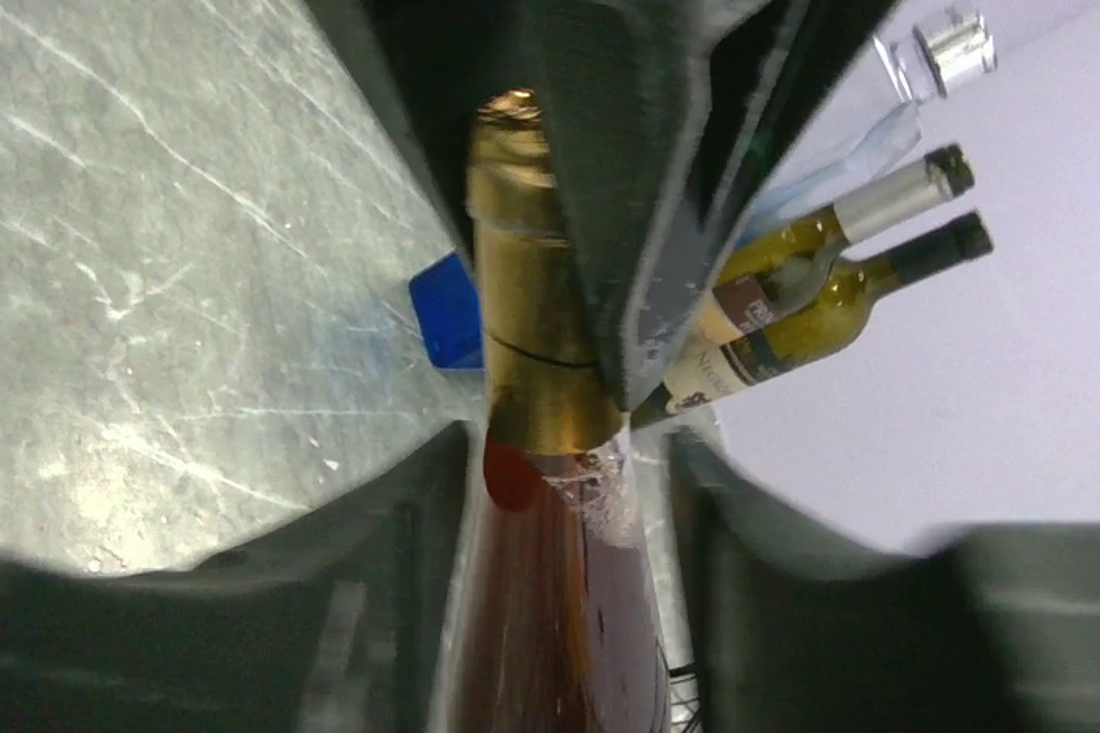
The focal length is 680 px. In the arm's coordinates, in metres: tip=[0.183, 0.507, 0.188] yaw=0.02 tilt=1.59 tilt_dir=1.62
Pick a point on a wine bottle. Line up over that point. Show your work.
Wine bottle: at (557, 655)
Going straight down, the gripper lands at: (154, 617)
Error right in the picture ≈ 0.017 m
Error up in the picture ≈ -0.039 m
Picture right, in the arm's axes = (cos(yaw), sin(yaw)) = (cos(0.02), sin(0.02)) = (1.000, 0.020)
Picture up, in the arm's axes = (-sin(yaw), cos(yaw)) = (-0.020, 1.000)
Move = error right × picture right + error up × picture up = 0.017 × (1.000, 0.020) + (-0.039) × (-0.020, 1.000) = (0.018, -0.039) m
Target = tip + move = (0.183, 0.507) + (0.018, -0.039) = (0.201, 0.468) m
Distance to move = √(0.018² + (-0.039)²) = 0.043 m
Lined up before moving (within 0.02 m)? 0.043 ≥ 0.02, so no
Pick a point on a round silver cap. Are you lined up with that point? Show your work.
Round silver cap: at (952, 33)
Going straight down, the gripper lands at: (154, 617)
Error right in the picture ≈ 0.079 m
Error up in the picture ≈ 0.191 m
Picture right, in the arm's axes = (cos(yaw), sin(yaw)) = (cos(0.02), sin(0.02)) = (1.000, 0.020)
Picture up, in the arm's axes = (-sin(yaw), cos(yaw)) = (-0.020, 1.000)
Move = error right × picture right + error up × picture up = 0.079 × (1.000, 0.020) + 0.191 × (-0.020, 1.000) = (0.075, 0.193) m
Target = tip + move = (0.183, 0.507) + (0.075, 0.193) = (0.258, 0.700) m
Distance to move = √(0.075² + 0.193²) = 0.207 m
Lined up (within 0.02 m)? 0.207 ≥ 0.02, so no
